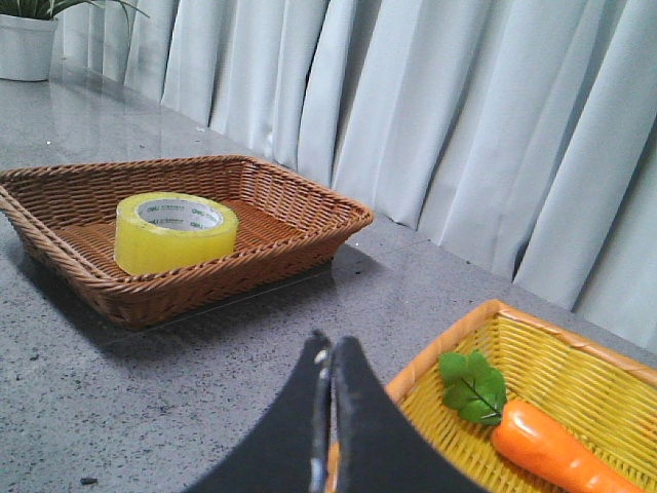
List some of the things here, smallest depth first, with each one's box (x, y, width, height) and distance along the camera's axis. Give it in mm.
1. orange carrot: [492, 401, 151, 92]; 339 mm
2. yellow basket: [386, 300, 271, 193]; 398 mm
3. yellow tape roll: [114, 192, 124, 83]; 430 mm
4. brown wicker basket: [0, 155, 374, 174]; 513 mm
5. white curtain: [59, 0, 598, 352]; 611 mm
6. white plant pot: [0, 14, 57, 67]; 1031 mm

